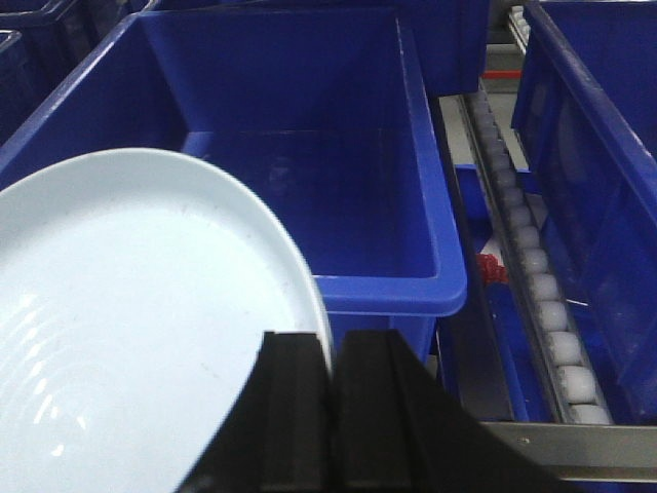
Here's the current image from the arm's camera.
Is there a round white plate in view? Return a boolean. True
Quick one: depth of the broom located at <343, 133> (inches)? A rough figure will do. I can't answer that: there isn't a broom in the photo.
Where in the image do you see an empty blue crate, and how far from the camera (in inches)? <309, 205>, 23 inches
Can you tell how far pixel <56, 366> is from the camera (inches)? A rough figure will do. 6 inches
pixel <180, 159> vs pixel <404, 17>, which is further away Pixel <404, 17>
